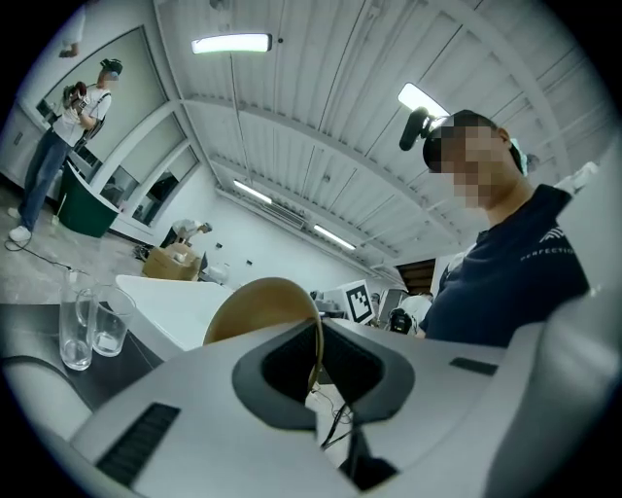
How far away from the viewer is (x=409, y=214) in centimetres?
233.8

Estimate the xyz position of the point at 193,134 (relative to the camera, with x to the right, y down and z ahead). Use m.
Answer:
(-2.765, -2.635, 2.331)

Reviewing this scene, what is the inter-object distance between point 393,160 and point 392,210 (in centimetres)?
105.3

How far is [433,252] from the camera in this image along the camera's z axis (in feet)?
8.09

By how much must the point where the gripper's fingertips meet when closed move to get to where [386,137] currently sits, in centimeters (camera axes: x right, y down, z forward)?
(87.9, -138.8, 131.1)

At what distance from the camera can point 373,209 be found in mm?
2712

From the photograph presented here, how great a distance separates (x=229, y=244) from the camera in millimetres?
4294

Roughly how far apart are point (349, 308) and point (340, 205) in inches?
123.26

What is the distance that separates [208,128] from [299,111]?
2.40 meters

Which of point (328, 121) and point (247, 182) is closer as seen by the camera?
point (328, 121)

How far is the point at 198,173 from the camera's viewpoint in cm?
312.3

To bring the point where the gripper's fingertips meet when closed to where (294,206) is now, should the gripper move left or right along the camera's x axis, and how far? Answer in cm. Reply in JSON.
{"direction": "left", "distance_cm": 51.0}

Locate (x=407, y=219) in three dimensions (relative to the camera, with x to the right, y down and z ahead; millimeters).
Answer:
(1660, -501, 2292)

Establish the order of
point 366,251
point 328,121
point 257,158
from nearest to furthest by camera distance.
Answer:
point 328,121 < point 257,158 < point 366,251

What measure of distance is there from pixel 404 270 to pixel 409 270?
0.16 meters

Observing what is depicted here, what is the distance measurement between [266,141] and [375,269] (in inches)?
186.98

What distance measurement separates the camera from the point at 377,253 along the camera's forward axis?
163.46 inches

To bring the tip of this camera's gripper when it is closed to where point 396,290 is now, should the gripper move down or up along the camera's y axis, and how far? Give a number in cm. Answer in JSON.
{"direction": "down", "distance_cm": 106.4}

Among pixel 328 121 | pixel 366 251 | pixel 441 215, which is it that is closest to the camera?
pixel 328 121

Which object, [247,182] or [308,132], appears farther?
[247,182]

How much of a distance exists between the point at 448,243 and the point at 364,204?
179.6cm

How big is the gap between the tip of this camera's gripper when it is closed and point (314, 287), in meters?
4.66

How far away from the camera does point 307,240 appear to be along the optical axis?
15.920 ft

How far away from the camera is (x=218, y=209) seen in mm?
4392

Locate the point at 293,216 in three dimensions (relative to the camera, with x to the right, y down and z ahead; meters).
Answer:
(-0.578, -0.918, 4.198)

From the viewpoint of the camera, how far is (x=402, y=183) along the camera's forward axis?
1845 millimetres

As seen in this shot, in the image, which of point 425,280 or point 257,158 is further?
point 425,280
